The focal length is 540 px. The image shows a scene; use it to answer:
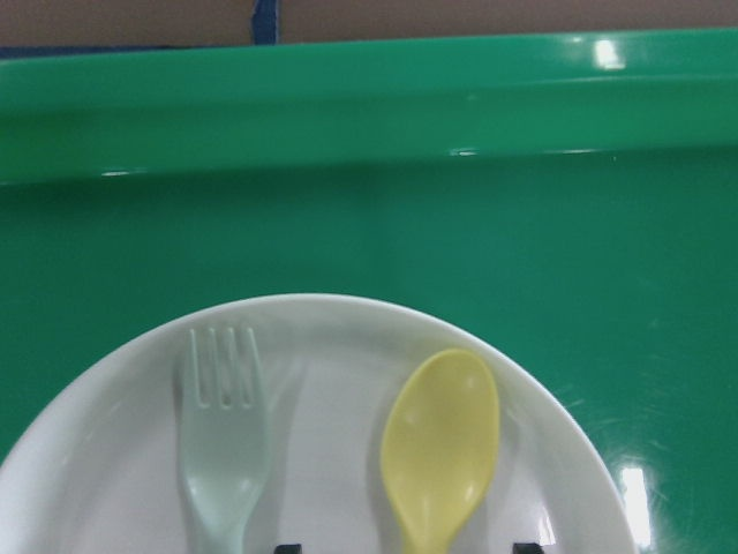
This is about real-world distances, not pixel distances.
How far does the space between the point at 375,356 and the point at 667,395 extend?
0.314 ft

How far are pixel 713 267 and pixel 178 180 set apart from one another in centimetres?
17.3

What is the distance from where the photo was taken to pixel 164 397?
156mm

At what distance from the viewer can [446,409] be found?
0.510 ft

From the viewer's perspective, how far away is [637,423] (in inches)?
6.73

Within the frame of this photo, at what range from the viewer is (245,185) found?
167 millimetres

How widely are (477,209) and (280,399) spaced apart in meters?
0.085

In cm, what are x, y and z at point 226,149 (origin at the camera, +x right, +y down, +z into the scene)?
(-4.1, -3.7, 15.5)

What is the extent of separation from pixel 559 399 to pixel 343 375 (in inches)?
2.76

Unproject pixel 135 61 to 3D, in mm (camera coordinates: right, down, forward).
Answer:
(-58, -54, 134)

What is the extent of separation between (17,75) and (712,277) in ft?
0.685

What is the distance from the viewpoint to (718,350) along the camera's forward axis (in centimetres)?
17.3

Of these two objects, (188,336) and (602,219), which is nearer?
(188,336)

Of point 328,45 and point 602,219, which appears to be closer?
point 328,45

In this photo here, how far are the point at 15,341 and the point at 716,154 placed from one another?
229 millimetres

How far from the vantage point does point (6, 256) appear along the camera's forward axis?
163 mm

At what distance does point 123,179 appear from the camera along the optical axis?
16.3 centimetres

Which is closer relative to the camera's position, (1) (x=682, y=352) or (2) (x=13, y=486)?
(2) (x=13, y=486)

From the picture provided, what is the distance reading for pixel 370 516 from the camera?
0.159m

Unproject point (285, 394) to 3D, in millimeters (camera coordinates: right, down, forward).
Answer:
(-25, 34, 158)

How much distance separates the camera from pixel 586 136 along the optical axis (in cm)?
16.5
